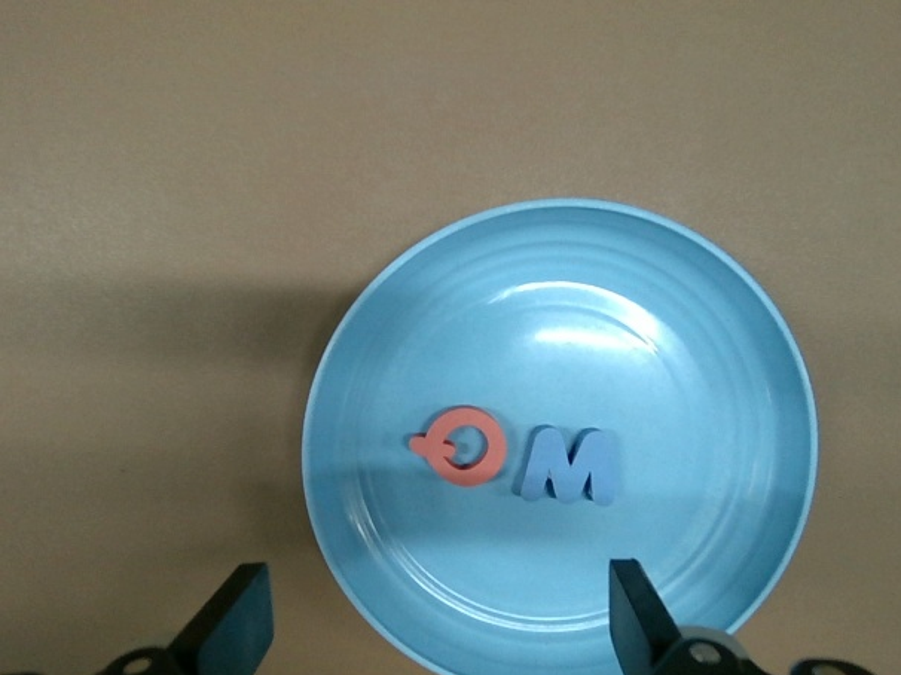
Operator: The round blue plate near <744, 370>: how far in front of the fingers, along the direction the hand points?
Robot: I'd say 0.075 meters.
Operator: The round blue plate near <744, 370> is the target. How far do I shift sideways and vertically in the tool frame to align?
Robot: The gripper should go 0.120 meters to the right and 0.046 meters up.
